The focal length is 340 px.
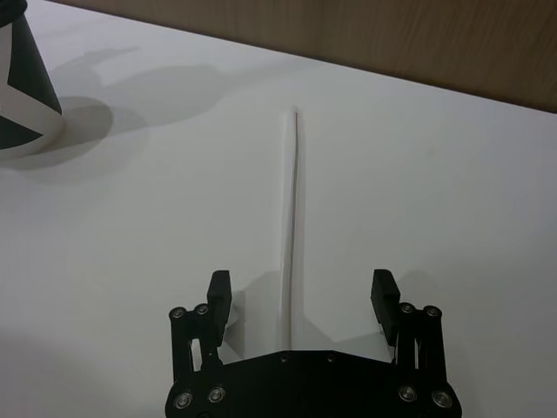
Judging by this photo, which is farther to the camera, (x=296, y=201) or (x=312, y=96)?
(x=312, y=96)

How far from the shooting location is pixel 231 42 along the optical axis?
37.8cm

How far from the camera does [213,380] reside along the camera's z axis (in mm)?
108

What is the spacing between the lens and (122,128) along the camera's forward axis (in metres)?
0.279

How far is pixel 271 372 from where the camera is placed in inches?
4.33

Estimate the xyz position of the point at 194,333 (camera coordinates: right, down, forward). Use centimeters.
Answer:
(-3.6, 5.3, 14.3)

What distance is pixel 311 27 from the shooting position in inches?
13.05

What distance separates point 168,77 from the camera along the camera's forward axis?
329mm

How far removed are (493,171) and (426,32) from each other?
0.133m

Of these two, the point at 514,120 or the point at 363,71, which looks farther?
the point at 363,71

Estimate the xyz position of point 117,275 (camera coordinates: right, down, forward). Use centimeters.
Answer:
(-9.5, 3.9, 19.8)

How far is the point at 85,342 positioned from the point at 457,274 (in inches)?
8.39

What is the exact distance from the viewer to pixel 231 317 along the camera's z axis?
185 millimetres

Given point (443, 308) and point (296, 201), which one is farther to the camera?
point (296, 201)

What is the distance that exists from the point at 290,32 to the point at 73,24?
0.868ft

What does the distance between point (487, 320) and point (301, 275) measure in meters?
0.108

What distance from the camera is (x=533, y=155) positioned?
27.6 centimetres

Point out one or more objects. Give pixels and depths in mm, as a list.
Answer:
- straw (287, 228): 222 mm
